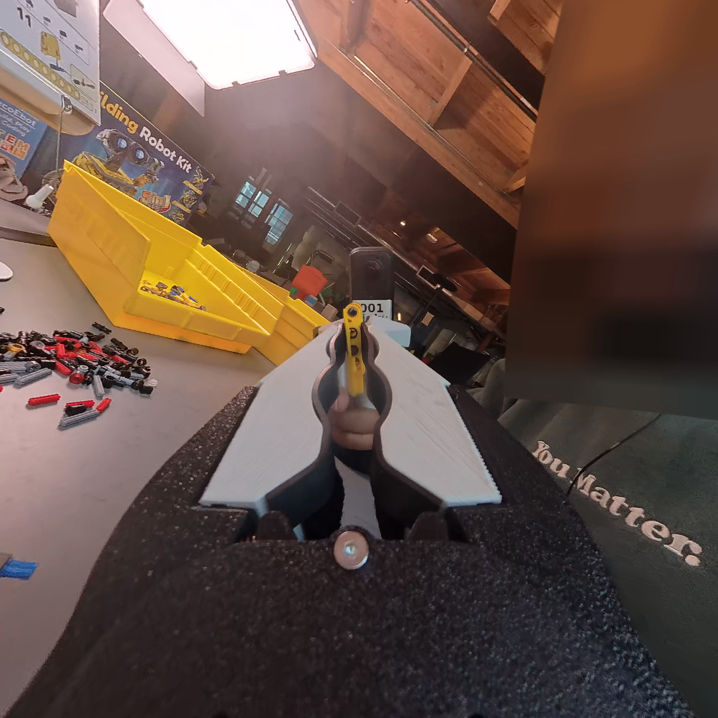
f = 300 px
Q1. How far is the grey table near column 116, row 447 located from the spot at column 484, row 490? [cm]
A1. 23.2

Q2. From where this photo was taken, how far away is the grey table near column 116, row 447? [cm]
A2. 19.9

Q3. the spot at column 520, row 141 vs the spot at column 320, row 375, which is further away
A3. spot at column 520, row 141

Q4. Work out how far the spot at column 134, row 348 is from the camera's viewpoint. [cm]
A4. 29.7

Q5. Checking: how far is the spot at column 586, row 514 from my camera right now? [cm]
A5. 23.2

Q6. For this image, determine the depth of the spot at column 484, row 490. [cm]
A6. 6.6

